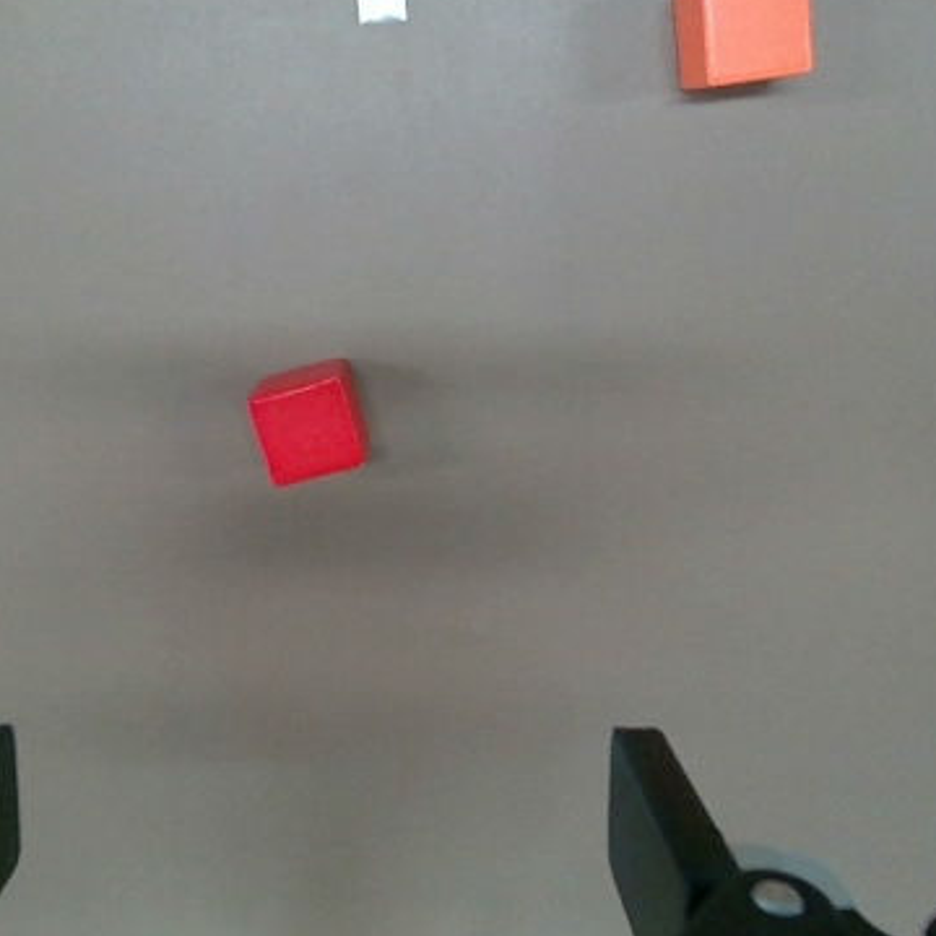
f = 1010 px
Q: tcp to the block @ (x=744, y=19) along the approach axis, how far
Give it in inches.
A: 12.5 in
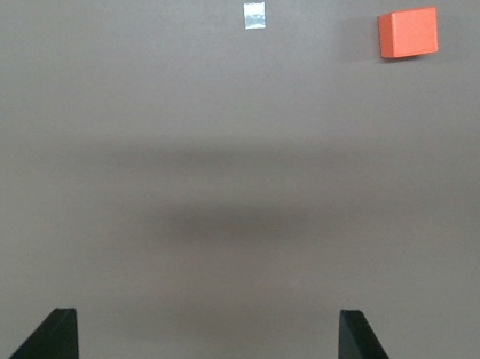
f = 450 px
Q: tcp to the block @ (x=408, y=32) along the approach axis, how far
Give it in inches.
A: 13.2 in
